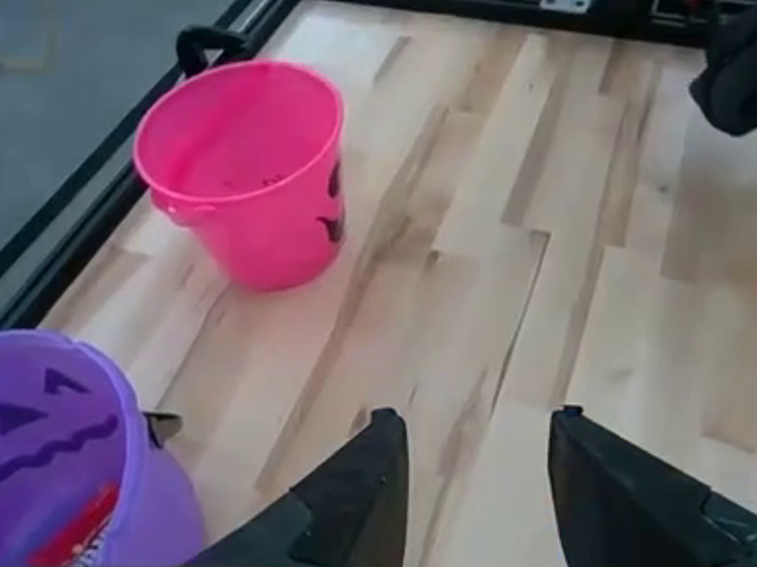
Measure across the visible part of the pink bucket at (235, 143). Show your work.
True size ≈ 16.5 cm
Opposite edges: (239, 63), (239, 284)
Size in pixels = 284 - 63 = 221 px
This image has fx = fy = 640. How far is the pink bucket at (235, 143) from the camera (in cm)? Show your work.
Distance = focal length * true size / size in pixels = 640 * 16.5 / 221 = 47.8 cm
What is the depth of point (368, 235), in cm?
52.1
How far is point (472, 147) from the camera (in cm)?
57.1
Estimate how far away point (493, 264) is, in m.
0.50
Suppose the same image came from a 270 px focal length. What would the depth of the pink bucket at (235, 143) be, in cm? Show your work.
Distance = focal length * true size / size in pixels = 270 * 16.5 / 221 = 20.2 cm
